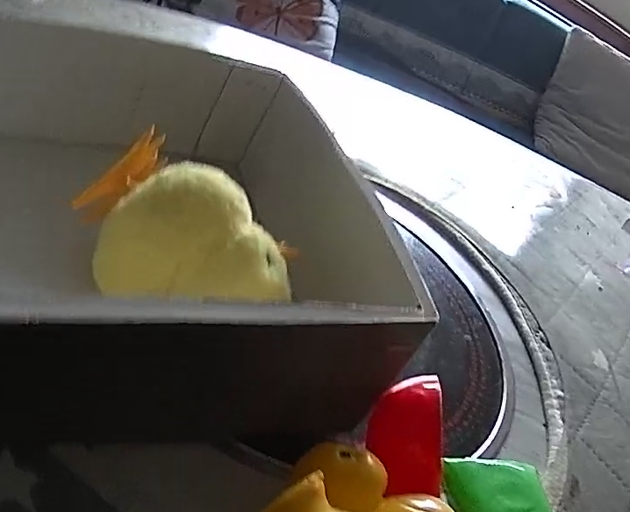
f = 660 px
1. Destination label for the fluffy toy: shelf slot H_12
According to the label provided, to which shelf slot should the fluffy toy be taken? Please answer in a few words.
Shelf slot H_12
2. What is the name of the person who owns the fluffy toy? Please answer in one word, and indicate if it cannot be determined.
Unknown
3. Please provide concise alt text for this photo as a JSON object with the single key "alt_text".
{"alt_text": "A fluffy yellow toy chick lies in an open box, with red, green and orange-yellow objects in front of it."}
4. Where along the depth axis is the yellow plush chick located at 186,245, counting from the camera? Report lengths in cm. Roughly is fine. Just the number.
24
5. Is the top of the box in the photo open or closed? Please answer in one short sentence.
The top of the box is open.
